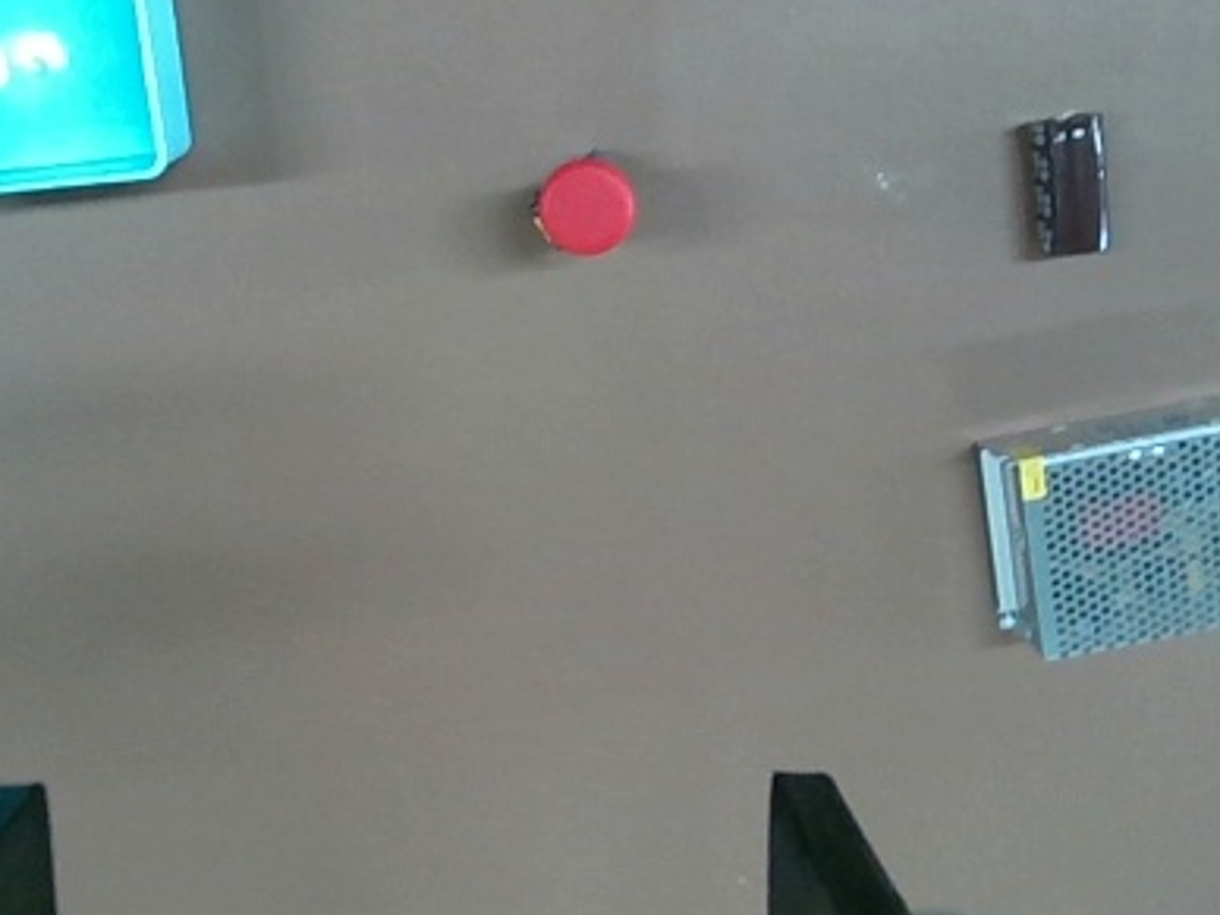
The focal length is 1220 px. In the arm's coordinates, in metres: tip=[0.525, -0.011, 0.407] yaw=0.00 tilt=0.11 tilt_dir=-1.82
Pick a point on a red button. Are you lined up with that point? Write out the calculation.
Red button: pixel (586, 209)
Where the gripper would land: (495, 309)
Error right in the image ~ 0.039 m
Error up in the image ~ 0.052 m
Image right, in the arm's axes = (cos(yaw), sin(yaw)) = (cos(0.00), sin(0.00)) = (1.000, 0.000)
Image up, in the arm's axes = (-sin(yaw), cos(yaw)) = (0.000, 1.000)
Move = error right * image right + error up * image up = 0.039 * (1.000, 0.000) + 0.052 * (0.000, 1.000) = (0.039, 0.052) m
Goal = tip + move = (0.525, -0.011) + (0.039, 0.052) = (0.564, 0.041) m
Length of the move = sqrt(0.039**2 + 0.052**2) = 0.065 m
Lined up (within 0.02 m)? 0.065 >= 0.02, so no
